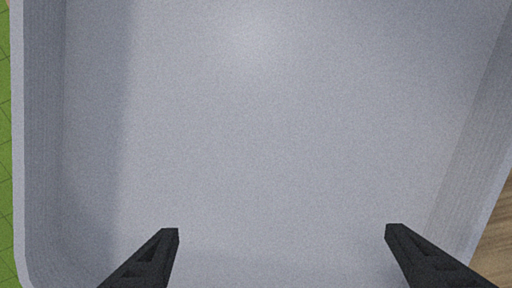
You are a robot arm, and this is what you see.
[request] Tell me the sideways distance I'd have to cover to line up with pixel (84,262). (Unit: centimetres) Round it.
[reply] Close to 13 centimeters to the left.
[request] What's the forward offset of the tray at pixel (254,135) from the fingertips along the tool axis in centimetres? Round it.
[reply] That'd be 12 centimeters.
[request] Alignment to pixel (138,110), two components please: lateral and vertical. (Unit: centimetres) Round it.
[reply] Translate 8 centimeters to the left and 1 centimeter up.
